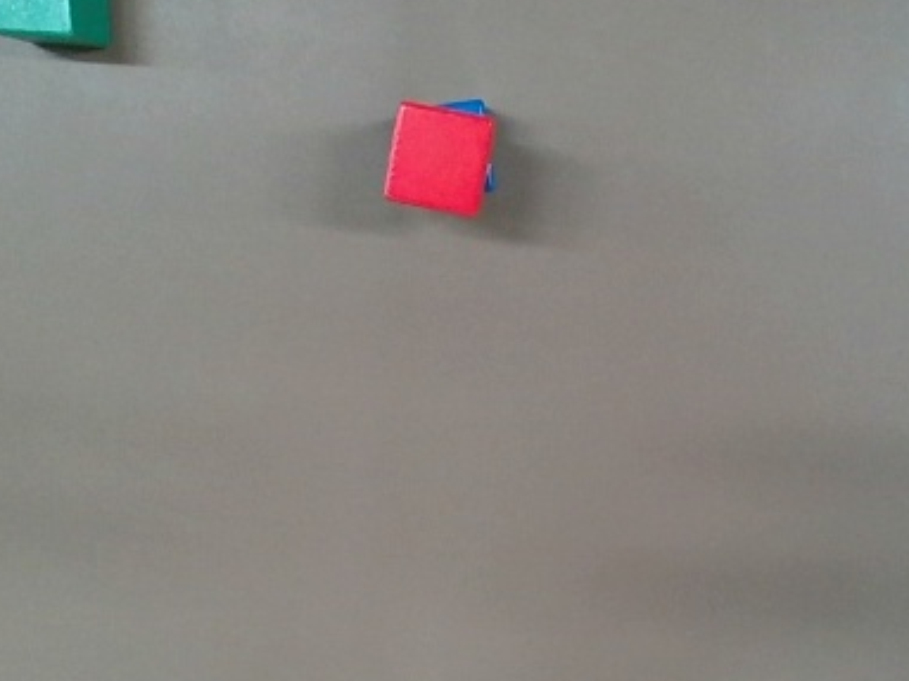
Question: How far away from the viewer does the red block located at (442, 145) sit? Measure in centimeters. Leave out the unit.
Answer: 46.5

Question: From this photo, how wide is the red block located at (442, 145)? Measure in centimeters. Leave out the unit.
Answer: 5.0

